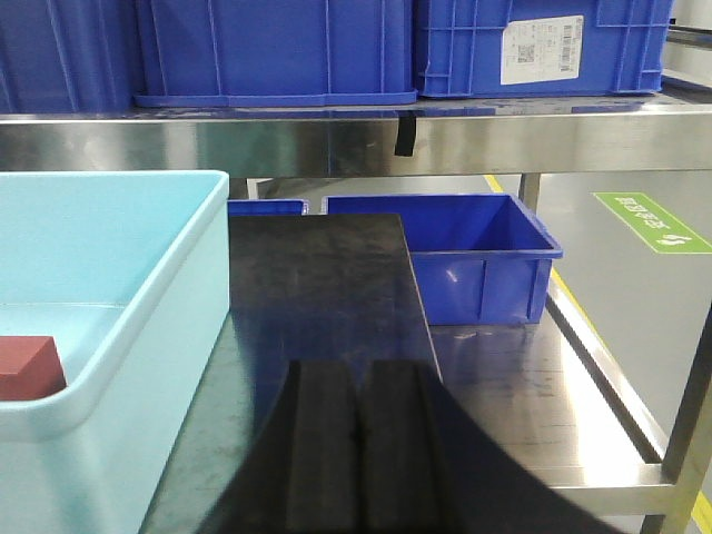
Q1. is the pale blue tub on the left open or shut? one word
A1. open

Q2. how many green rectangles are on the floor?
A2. just one

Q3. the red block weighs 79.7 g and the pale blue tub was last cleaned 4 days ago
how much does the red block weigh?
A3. the red block weighs 79.7 g.

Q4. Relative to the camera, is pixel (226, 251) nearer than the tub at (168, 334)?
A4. No.

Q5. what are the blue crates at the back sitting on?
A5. a shiny metal surface

